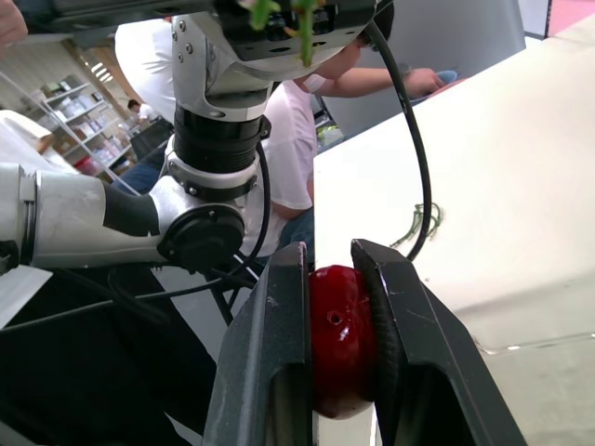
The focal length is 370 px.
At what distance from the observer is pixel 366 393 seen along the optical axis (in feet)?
0.23

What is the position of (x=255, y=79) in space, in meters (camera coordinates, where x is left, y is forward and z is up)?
(0.026, 0.215, 0.085)

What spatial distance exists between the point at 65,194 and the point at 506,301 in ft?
0.98

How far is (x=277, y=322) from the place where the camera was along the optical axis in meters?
0.06

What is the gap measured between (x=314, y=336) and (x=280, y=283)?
0.01 m

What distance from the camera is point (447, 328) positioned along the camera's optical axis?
0.06m

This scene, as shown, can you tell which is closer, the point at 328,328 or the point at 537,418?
the point at 328,328

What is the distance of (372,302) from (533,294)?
0.724 ft

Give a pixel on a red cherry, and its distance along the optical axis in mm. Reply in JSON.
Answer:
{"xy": [339, 339], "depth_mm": 68}

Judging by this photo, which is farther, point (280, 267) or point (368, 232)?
point (368, 232)

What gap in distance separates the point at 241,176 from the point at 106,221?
95 mm

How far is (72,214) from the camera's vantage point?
229mm

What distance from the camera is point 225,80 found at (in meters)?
0.20

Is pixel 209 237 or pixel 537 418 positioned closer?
pixel 537 418

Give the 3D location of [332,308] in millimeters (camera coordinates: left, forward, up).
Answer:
(-7, 73, -17)

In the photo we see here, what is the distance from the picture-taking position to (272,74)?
195mm

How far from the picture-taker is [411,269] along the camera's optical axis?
76 millimetres

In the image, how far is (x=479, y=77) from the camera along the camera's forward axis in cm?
55.0
